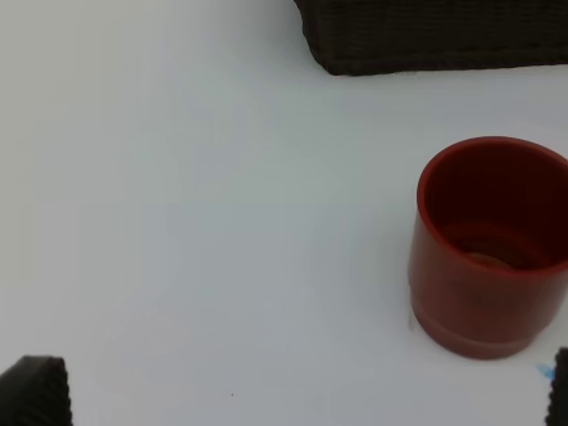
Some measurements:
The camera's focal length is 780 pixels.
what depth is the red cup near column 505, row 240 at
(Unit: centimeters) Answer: 44.2 centimeters
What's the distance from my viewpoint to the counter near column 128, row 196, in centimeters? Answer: 48.4 centimeters
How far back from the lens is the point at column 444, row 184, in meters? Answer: 0.403 meters
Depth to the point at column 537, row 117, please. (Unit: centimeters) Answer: 53.8 centimeters
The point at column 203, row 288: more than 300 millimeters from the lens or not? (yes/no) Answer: yes
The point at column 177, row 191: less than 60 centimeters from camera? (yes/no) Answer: yes
